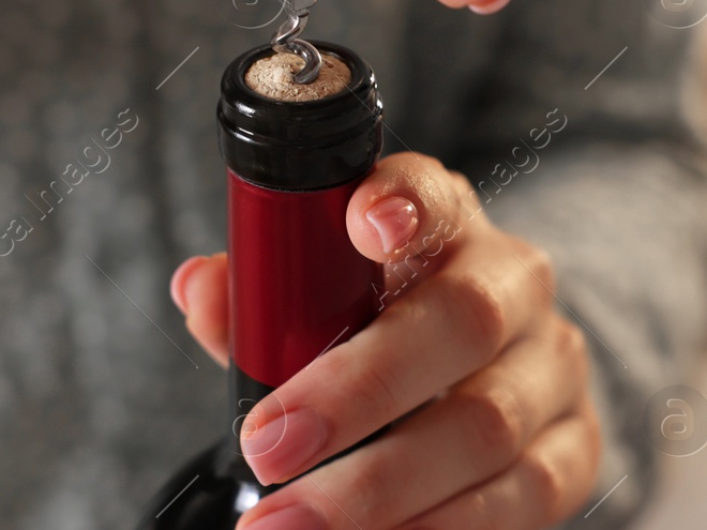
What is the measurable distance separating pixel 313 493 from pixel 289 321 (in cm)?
4

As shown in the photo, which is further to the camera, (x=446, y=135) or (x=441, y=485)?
(x=446, y=135)

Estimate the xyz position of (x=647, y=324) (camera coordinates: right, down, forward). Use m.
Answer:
(0.15, 0.03, 0.66)

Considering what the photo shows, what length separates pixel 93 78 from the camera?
2.16 feet

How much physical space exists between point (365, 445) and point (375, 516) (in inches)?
0.8

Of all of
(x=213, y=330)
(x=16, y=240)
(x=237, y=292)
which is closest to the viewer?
(x=237, y=292)

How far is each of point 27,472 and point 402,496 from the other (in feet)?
1.46

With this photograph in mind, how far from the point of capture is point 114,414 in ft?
2.39

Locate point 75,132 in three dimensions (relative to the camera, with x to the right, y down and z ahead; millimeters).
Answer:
(-135, -65, 661)

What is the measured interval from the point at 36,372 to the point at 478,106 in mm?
291

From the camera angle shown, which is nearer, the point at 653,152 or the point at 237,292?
the point at 237,292

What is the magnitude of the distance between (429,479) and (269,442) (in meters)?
0.06

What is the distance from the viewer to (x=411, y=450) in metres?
0.33

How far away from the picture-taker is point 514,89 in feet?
2.48

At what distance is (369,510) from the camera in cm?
32

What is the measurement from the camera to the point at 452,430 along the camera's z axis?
344 mm

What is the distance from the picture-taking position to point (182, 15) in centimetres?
67

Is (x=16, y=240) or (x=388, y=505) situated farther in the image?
(x=16, y=240)

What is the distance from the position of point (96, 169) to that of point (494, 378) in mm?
363

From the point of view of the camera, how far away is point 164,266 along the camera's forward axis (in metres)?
0.71

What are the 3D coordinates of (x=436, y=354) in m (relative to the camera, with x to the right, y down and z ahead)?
(0.02, 0.02, 0.32)

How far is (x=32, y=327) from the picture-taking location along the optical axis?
70 centimetres

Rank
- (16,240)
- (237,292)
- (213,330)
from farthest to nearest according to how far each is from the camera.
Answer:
(16,240) > (213,330) > (237,292)
